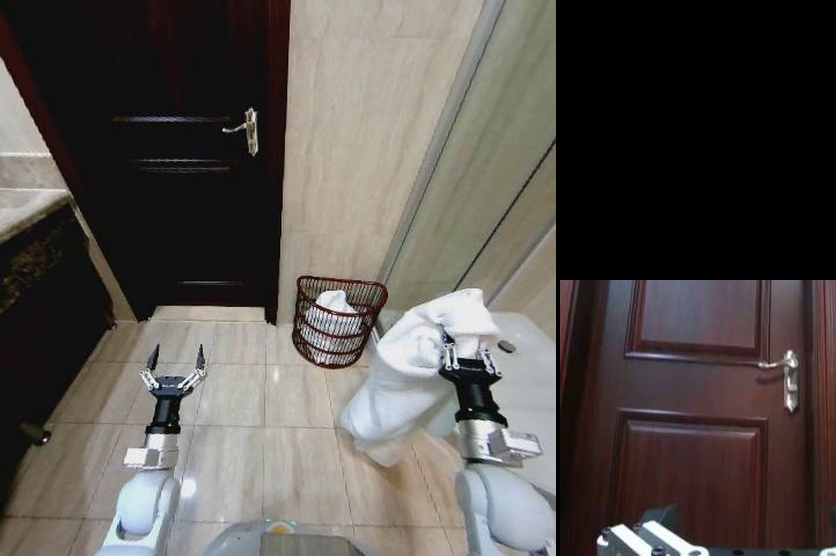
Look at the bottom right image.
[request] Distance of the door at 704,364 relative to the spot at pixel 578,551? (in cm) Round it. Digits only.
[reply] 54
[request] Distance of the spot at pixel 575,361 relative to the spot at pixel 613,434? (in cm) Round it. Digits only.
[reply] 19
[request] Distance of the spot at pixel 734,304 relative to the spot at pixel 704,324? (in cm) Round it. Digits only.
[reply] 11
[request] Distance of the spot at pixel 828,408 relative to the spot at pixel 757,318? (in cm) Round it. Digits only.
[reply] 33
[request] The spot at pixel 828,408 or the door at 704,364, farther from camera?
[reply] door at 704,364
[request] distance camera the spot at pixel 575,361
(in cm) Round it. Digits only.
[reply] 97
